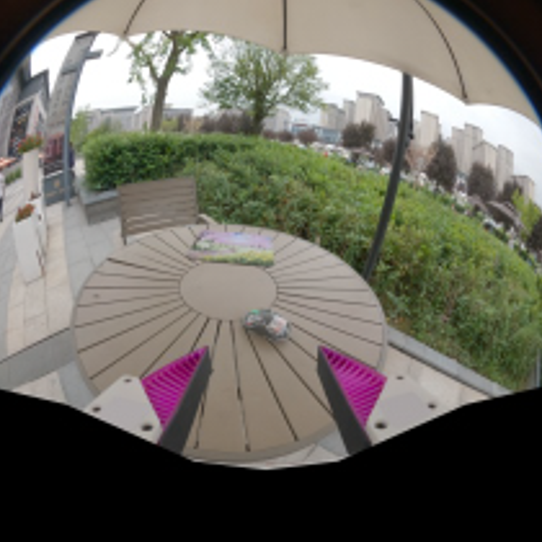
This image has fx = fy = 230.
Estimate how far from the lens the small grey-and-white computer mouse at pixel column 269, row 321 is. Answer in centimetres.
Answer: Approximately 45.4 cm.
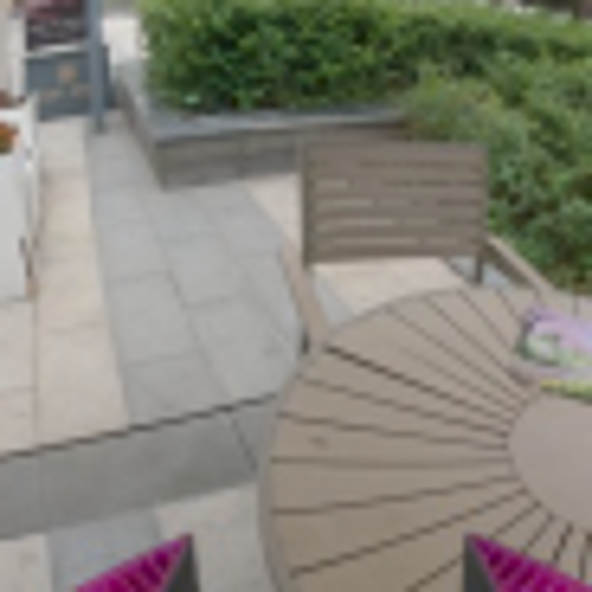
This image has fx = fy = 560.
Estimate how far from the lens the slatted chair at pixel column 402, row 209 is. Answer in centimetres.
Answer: Approximately 141.2 cm.
